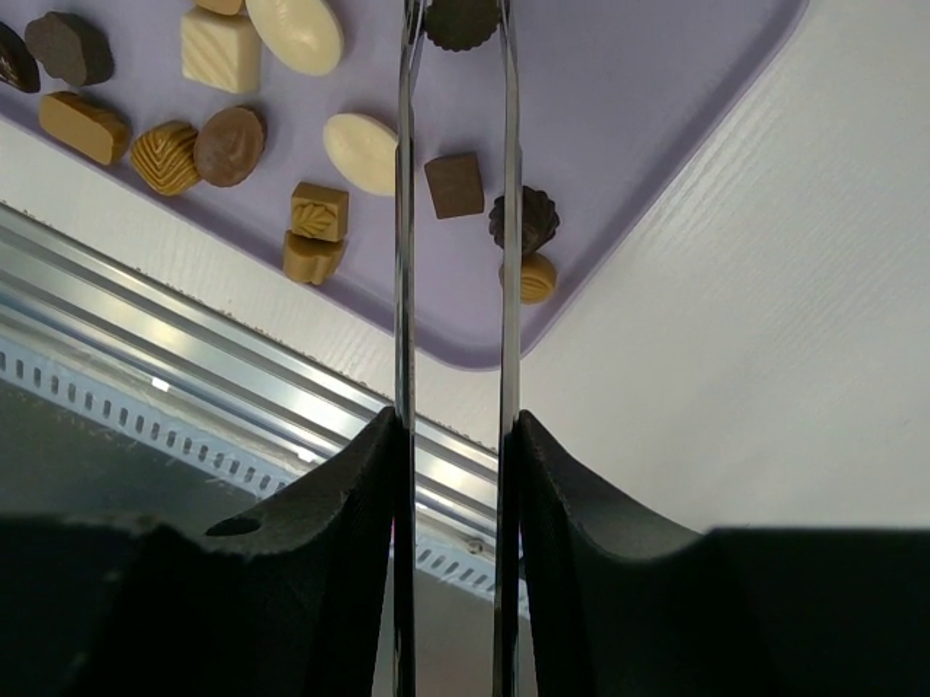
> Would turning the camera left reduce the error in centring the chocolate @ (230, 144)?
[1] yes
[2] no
[1]
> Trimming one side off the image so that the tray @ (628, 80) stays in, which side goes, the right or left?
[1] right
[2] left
[2]
